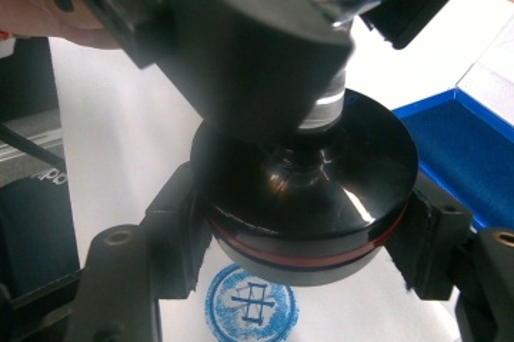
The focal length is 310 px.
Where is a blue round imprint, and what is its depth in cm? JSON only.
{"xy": [250, 304], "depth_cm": 14.8}
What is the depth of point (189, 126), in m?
0.23
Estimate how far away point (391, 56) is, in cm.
28.9
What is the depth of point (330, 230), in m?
0.07
